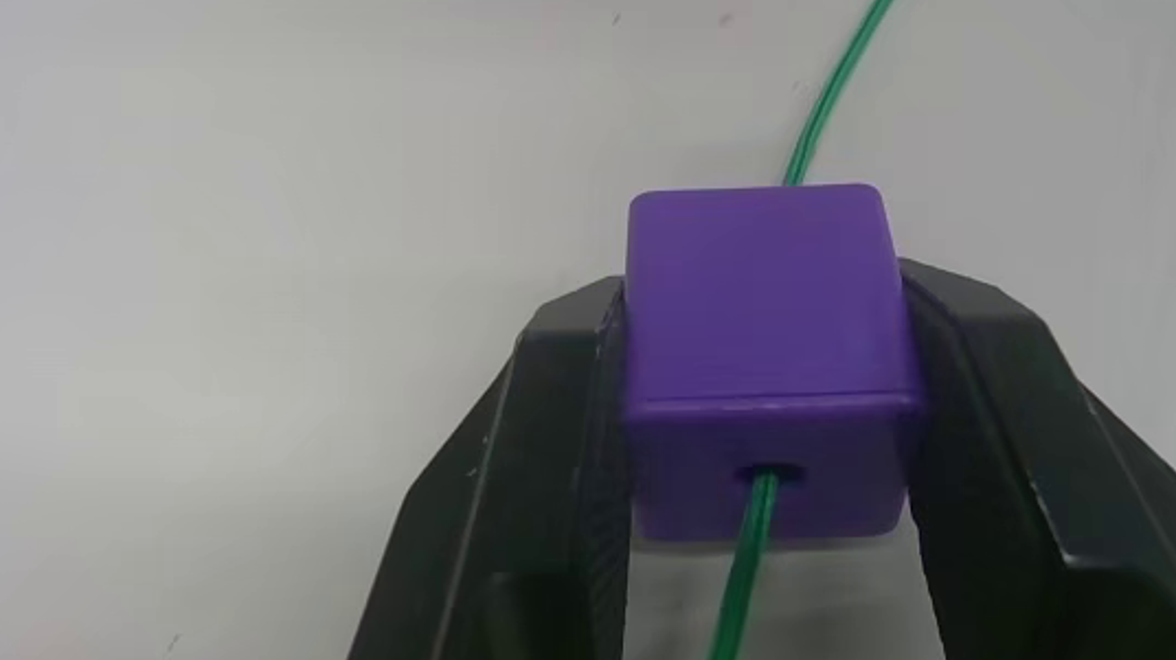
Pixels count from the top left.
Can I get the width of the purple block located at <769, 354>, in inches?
1.1 inches
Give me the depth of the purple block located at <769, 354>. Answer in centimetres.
8.2 centimetres
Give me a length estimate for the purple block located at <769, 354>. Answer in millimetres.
38 millimetres
